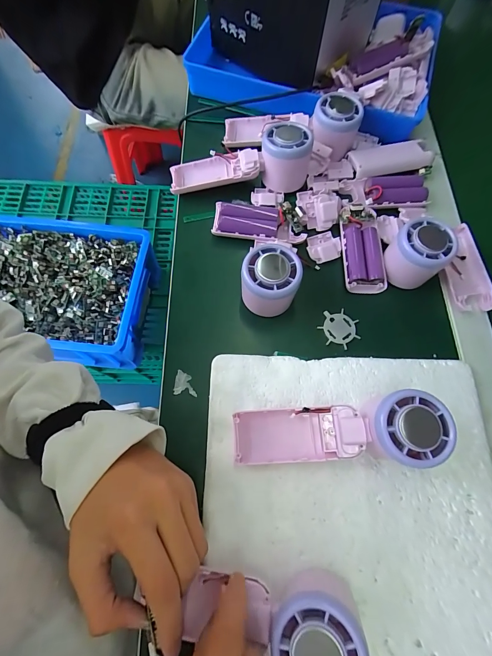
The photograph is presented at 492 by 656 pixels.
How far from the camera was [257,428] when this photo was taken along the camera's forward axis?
0.27 metres

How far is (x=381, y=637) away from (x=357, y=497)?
3.61 inches

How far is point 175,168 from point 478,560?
0.48 metres

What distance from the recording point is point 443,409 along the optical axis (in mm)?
230

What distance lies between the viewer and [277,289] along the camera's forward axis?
0.925ft

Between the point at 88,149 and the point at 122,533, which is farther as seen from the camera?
the point at 88,149

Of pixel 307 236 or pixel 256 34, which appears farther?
pixel 256 34

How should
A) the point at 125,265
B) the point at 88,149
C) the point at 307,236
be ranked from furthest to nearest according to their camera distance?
the point at 88,149 → the point at 125,265 → the point at 307,236

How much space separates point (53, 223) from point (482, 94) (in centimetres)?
94.7

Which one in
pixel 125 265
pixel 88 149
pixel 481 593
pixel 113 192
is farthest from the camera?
pixel 88 149

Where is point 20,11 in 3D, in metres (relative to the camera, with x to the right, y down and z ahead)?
(-0.403, -0.566, 0.556)

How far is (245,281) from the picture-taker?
28.9 centimetres

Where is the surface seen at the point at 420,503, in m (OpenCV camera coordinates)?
(0.145, 0.146, 0.259)

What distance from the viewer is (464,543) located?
0.818 ft

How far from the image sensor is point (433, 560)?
0.804 feet

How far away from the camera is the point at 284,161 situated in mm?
338

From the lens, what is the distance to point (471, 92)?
0.67 metres

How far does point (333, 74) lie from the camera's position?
393 mm

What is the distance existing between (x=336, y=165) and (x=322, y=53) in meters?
0.12

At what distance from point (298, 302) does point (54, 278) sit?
49.7cm

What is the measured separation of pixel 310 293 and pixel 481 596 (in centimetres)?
28.6

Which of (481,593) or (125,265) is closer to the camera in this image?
(481,593)

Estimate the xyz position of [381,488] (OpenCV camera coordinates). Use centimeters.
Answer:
(11.5, 13.6, 26.3)
